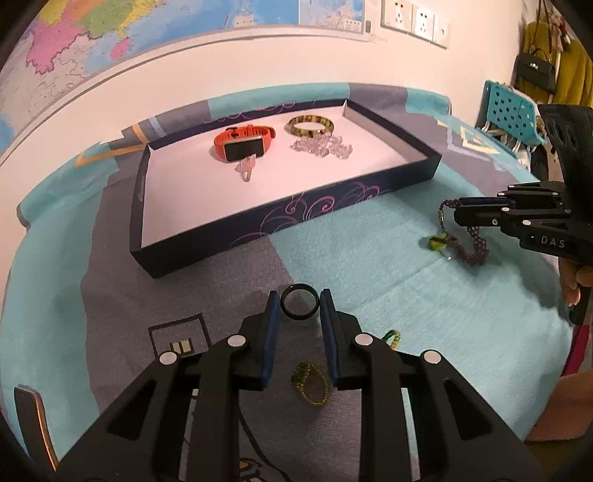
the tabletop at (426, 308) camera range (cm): 13
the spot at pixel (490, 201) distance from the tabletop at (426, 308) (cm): 11
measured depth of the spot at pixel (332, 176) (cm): 21
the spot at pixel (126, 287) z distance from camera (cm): 13
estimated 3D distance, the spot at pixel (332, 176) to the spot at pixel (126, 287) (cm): 21
